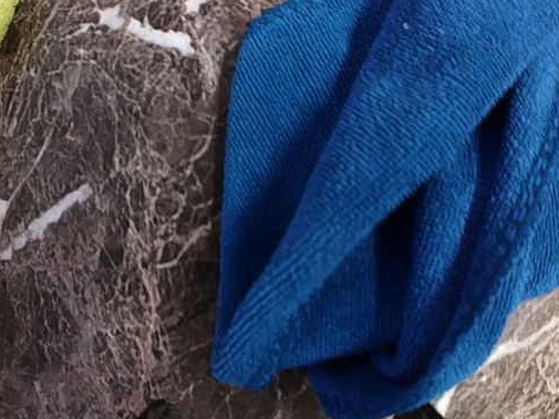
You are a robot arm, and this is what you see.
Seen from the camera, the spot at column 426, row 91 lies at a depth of 7 centimetres.
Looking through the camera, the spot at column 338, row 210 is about 8 centimetres away.
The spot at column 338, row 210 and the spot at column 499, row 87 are 4 centimetres apart.
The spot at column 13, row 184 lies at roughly 12 centimetres from the camera.
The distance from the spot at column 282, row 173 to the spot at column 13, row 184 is 10 centimetres.
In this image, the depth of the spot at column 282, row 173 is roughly 10 centimetres.
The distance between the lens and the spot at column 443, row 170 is 8 centimetres.
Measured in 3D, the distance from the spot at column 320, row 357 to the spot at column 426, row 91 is 6 centimetres.
